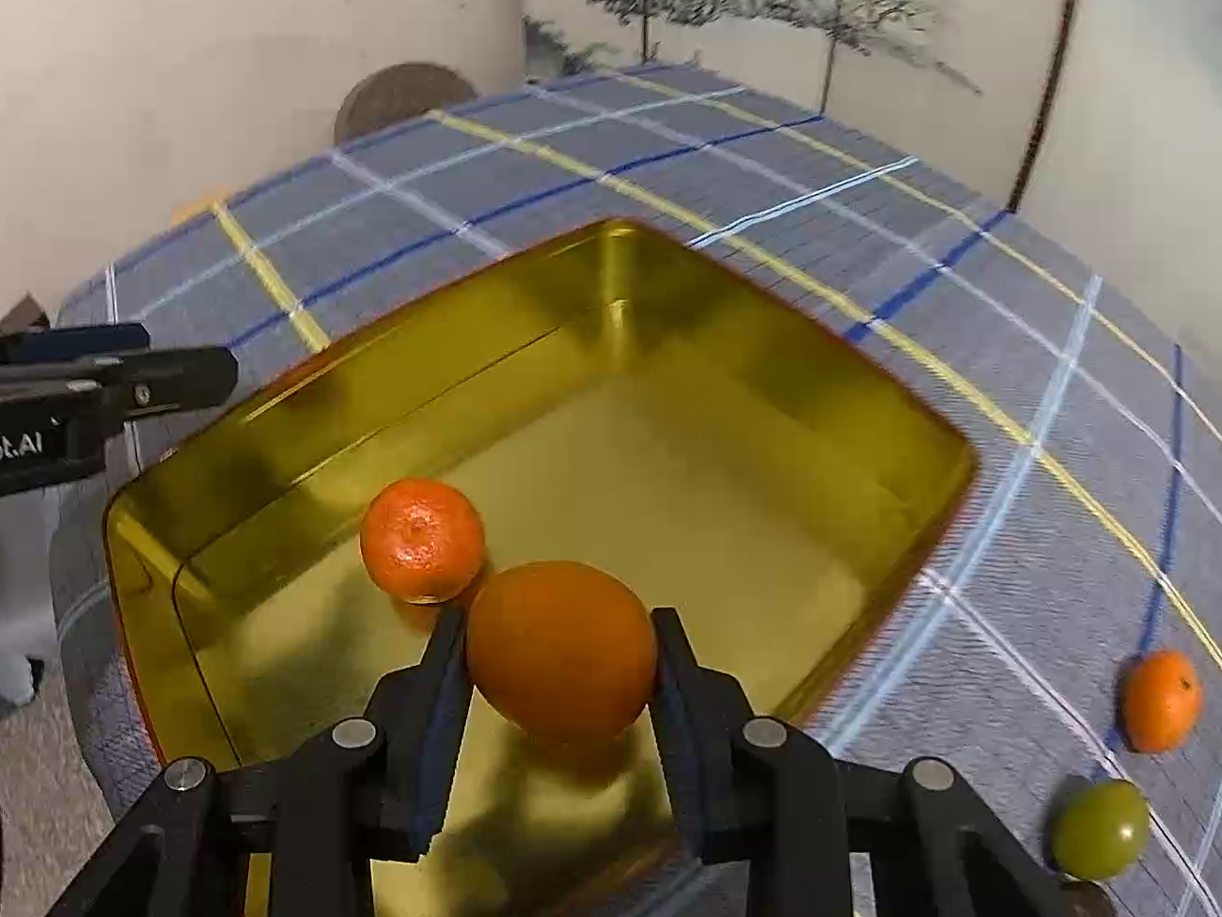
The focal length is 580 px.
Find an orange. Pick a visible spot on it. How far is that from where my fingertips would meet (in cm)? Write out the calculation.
Where the fingertips would meet: at (562, 636), depth ≈ 12.9 cm
Orange: at (559, 638), depth ≈ 9.8 cm
Forward = object depth - fingertip depth = 9.8 - 12.9 = -3.1 cm
Right of the fingertips ≈ -0.1 cm
Down from the fingertips ≈ -0.8 cm
Straight-line distance = sqrt(forward^2 + right^2 + down^2) = sqrt((-3.1)^2 + (-0.1)^2 + (-0.8)^2) = 3.2 cm
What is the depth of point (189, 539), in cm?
17.9
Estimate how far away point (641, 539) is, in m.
0.189
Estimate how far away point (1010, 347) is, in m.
0.247
